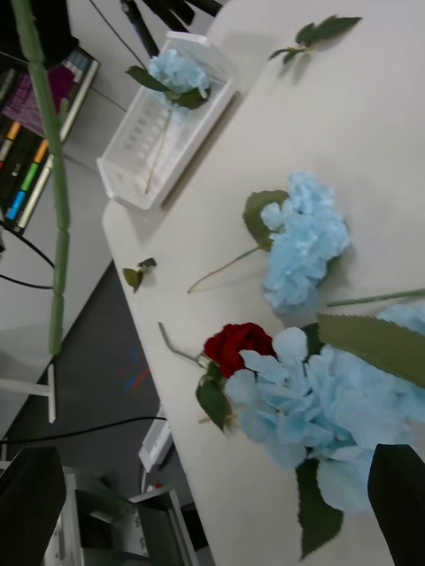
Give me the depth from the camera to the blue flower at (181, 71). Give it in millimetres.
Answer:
743 millimetres
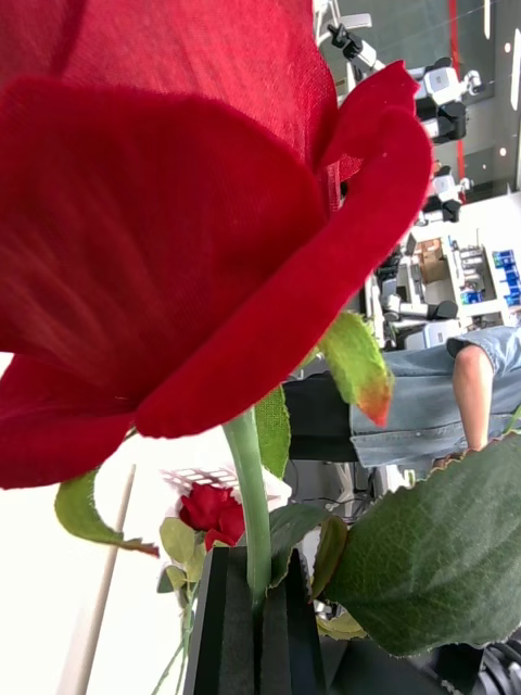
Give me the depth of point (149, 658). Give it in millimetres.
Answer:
508 millimetres
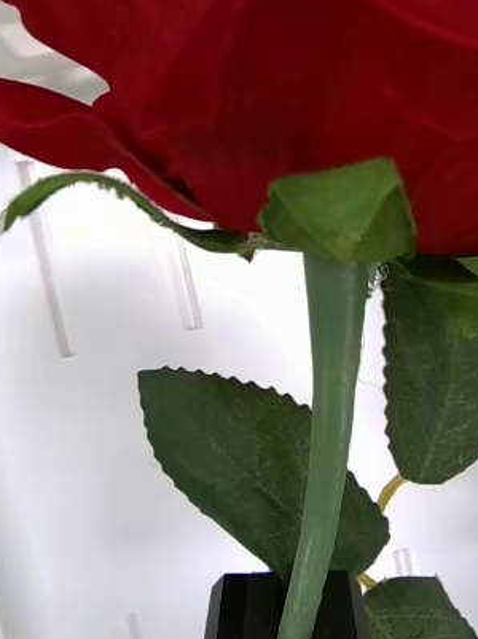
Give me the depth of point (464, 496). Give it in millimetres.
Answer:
244 millimetres
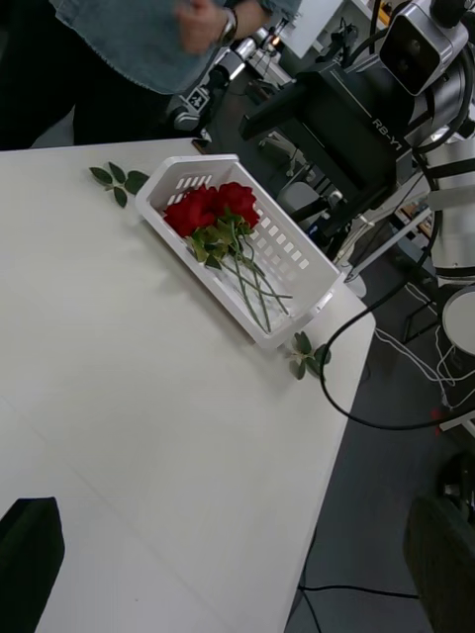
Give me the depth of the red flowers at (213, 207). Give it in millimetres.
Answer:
792 millimetres
